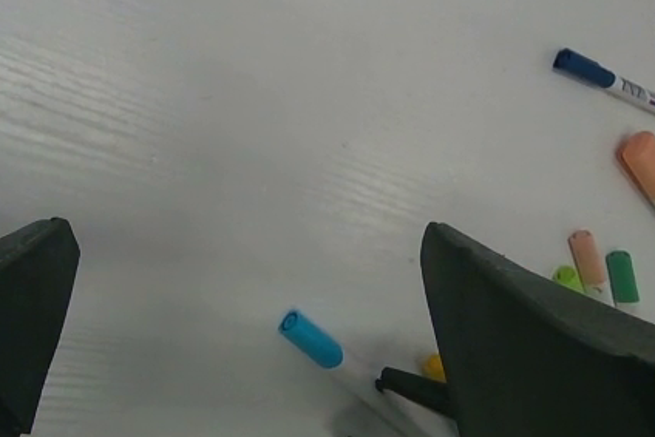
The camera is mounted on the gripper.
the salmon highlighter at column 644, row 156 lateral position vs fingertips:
right by 8.9 inches
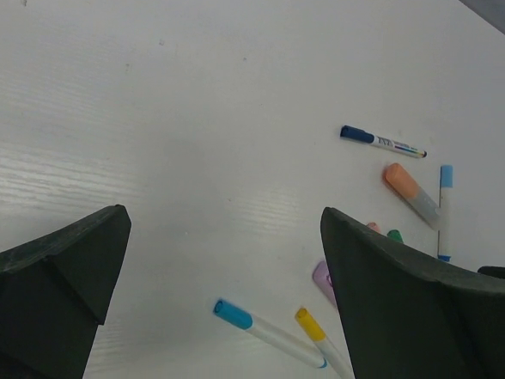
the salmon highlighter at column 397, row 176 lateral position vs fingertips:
right by 7.0 inches
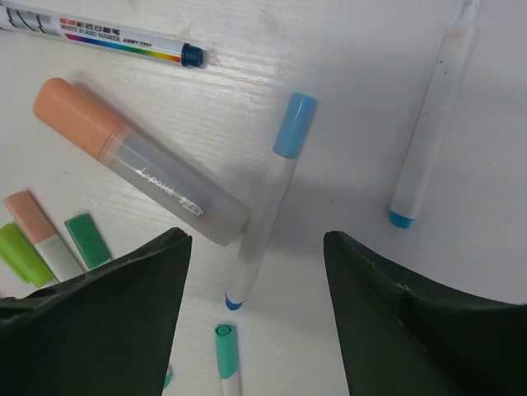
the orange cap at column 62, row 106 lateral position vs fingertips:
left by 3.6 inches
